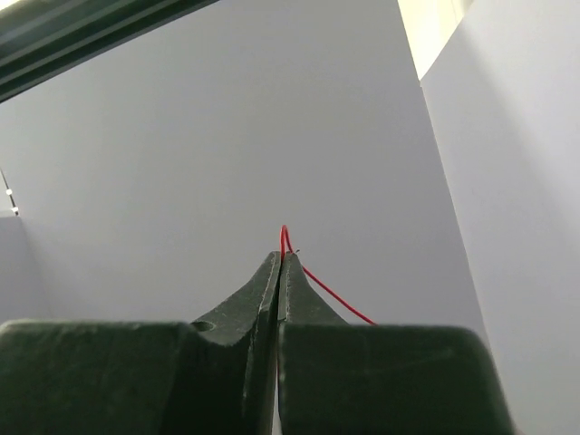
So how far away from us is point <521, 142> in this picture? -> approximately 19.7 inches
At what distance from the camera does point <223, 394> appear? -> approximately 2.0 inches
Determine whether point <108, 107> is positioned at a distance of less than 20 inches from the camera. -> no
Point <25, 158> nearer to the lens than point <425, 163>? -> no
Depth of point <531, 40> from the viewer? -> approximately 17.2 inches
